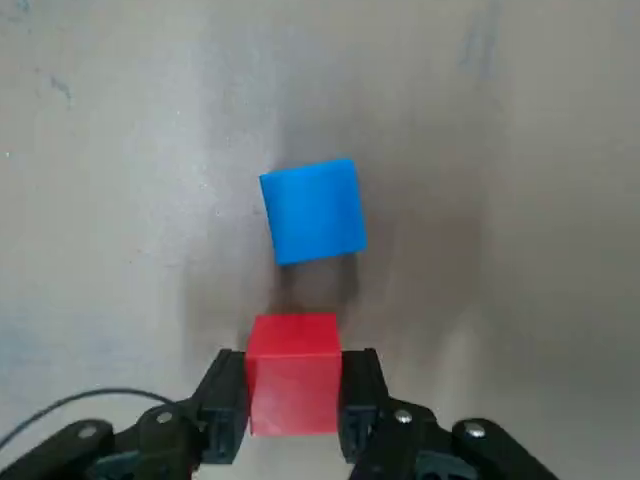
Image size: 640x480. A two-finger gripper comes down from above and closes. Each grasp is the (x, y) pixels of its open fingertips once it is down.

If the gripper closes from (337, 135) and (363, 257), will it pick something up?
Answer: Yes

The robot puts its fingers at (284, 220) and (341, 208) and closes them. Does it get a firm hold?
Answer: No

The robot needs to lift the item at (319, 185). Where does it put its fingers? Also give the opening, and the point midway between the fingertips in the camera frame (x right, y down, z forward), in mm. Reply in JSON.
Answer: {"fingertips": [[246, 218], [377, 194]], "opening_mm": 58, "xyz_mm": [-5, -16, 169]}

